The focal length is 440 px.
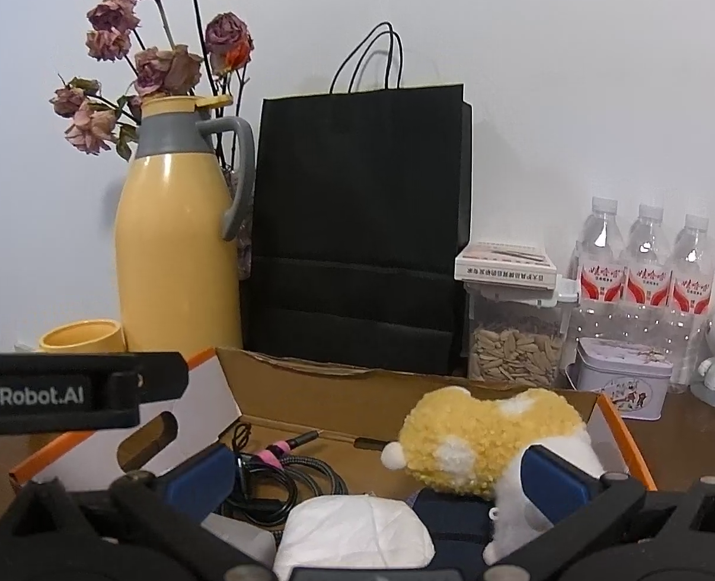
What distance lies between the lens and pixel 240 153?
0.405 meters

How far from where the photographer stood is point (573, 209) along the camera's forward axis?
49.7 cm

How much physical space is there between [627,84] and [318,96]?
38.4 centimetres

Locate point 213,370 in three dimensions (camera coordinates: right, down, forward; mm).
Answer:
(-124, 67, 362)

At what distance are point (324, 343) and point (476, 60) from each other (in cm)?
40.9

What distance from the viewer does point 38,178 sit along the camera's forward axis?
84.4 cm

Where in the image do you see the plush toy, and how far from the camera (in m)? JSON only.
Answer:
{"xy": [491, 438], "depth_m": 0.200}

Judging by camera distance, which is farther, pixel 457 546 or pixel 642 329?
pixel 642 329

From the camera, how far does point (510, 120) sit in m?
0.503

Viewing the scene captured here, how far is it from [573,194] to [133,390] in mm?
530

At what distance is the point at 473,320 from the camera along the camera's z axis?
0.445 m

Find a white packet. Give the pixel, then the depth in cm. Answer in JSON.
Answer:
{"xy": [358, 533], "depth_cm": 19.3}

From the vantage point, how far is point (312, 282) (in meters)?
0.513

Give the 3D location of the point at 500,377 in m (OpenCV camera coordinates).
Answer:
(0.149, 0.089, 0.437)

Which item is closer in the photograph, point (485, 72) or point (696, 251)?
point (696, 251)

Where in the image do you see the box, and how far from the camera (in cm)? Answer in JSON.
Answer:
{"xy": [625, 438], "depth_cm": 22.1}

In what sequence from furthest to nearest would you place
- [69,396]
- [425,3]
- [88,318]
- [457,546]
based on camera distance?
[88,318] → [425,3] → [457,546] → [69,396]

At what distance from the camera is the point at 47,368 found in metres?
0.084

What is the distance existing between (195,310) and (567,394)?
1.146 feet

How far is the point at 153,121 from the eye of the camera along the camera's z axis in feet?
1.316
